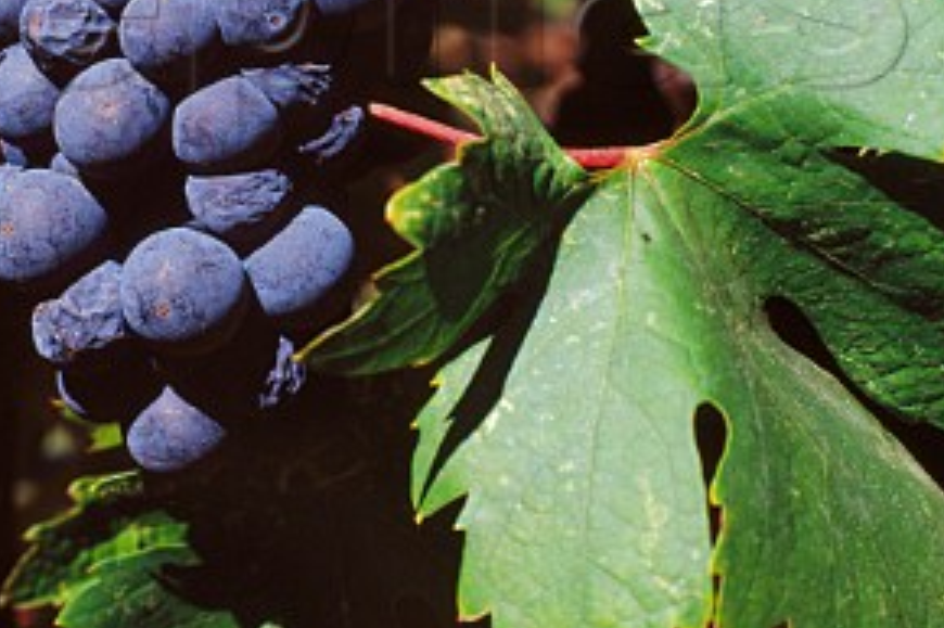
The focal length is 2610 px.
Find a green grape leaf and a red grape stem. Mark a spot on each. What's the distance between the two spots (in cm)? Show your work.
Green grape leaf: pixel (291, 580), depth ≈ 40.4 cm
Red grape stem: pixel (470, 138), depth ≈ 34.8 cm
Difference across the image ≈ 7.6 cm
Depth difference = 40.4 − 34.8 = 5.6 cm
Straight-line distance = √(difference across the image² + depth difference²) = √(7.6² + 5.6²) = 9.4 cm
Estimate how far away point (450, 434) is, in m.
0.346
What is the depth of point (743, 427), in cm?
34.1
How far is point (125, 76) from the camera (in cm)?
34.0
